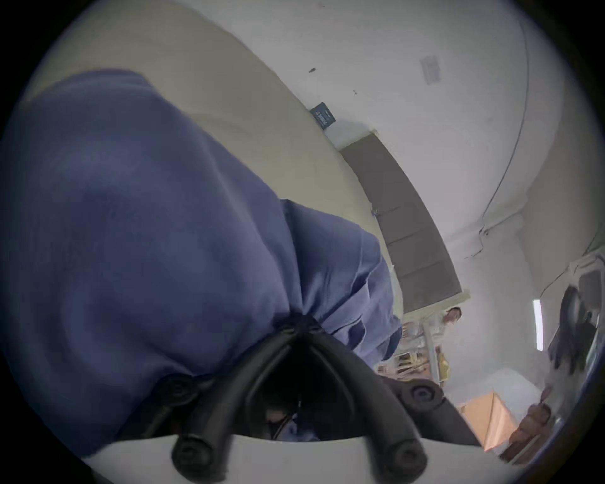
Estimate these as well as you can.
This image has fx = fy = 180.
Question: If I'm looking through this camera, how far away is the spot at <346, 156>?
Answer: Approx. 1088 mm

Question: Estimate depth: the spot at <324, 152>.
Answer: Approx. 522 mm

Question: whether the spot at <437, 249> is farther from the viewer than the spot at <220, 302>
Answer: Yes

Question: Any idea how far the spot at <434, 255> is from the spot at <396, 151>?
Answer: Approx. 1102 mm

Question: distance from camera to the spot at <434, 255>?
Answer: Approx. 650 mm

Question: I want to know how far the spot at <437, 249> is from the spot at <220, 302>.
Answer: Approx. 857 mm

Question: How far is the spot at <324, 152> away from the spot at <346, 156>?
Answer: Approx. 677 mm

Question: So how far away from us is the spot at <358, 98> in this picture?
Answer: Approx. 881 mm

